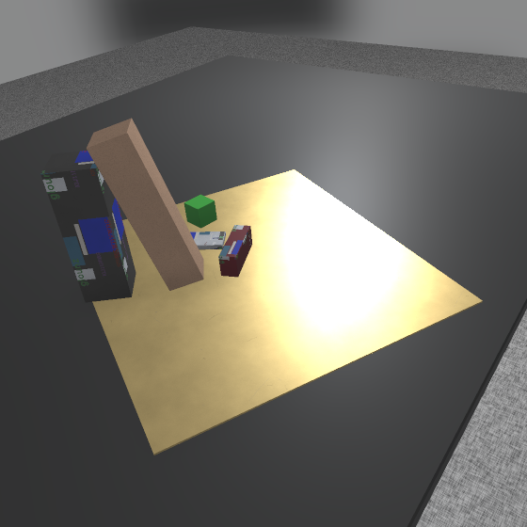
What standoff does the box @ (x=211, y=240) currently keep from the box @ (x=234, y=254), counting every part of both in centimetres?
1.5
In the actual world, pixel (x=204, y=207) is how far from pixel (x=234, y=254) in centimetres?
13.8
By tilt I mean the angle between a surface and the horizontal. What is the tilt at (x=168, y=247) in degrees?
90
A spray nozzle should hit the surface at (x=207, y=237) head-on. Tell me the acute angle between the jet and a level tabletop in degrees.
90
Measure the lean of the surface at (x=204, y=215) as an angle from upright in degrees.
0
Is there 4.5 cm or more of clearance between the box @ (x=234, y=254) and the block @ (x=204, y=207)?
yes
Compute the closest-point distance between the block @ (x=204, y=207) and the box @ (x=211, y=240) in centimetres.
2.1
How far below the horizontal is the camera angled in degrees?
35
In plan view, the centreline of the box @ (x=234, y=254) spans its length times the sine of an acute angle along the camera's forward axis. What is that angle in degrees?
77
